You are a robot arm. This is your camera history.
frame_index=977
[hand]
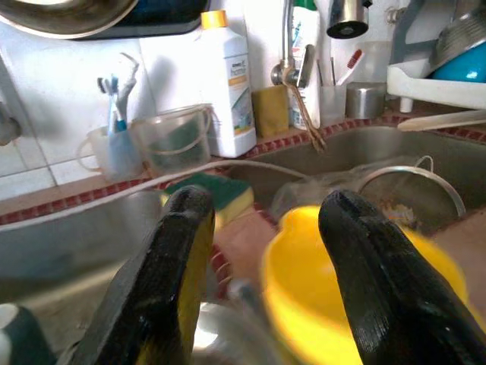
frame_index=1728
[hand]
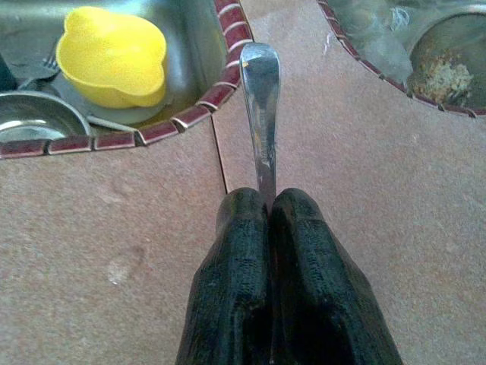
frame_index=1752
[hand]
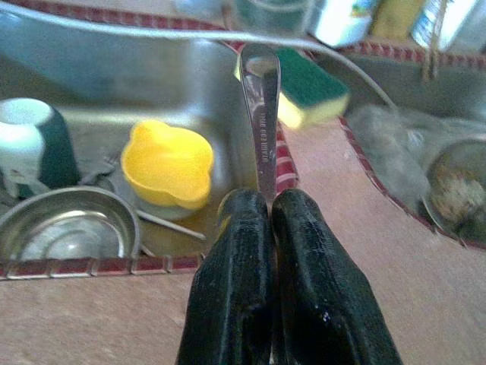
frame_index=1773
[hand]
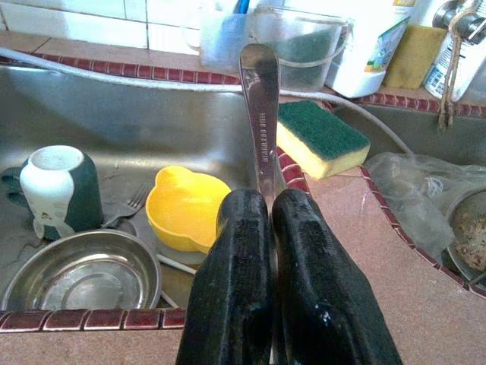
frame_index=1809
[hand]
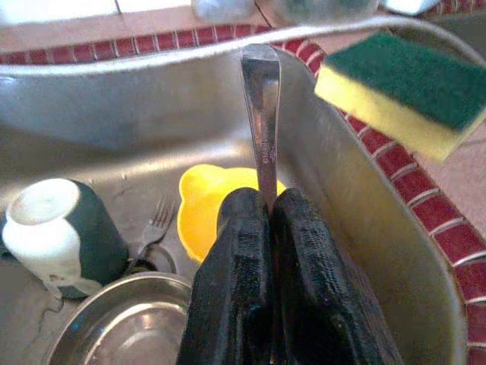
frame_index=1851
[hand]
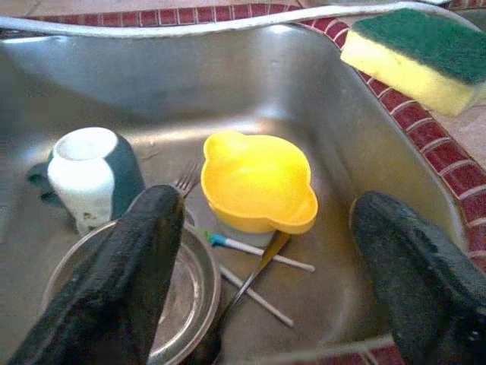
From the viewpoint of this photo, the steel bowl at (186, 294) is 27.3 cm away.
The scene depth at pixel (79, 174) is 25.8 cm.
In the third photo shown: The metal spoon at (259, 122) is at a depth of 12.6 cm.
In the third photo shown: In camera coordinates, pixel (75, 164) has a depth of 38.4 cm.
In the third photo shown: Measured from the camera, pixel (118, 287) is 16.4 cm away.
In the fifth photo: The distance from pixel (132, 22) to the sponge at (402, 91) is 27.4 cm.
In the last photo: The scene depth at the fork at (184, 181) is 36.0 cm.
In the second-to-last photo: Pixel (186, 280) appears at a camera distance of 27.3 cm.
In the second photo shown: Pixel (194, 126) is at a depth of 16.0 cm.
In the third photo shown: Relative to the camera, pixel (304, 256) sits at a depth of 6.6 cm.
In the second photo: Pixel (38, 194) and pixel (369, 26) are 42.5 cm apart.
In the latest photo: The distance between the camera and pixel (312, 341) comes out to 25.8 cm.
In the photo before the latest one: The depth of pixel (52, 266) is 25.0 cm.
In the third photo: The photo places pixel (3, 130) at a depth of 30.8 cm.
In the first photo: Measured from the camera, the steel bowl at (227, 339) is 20.9 cm away.
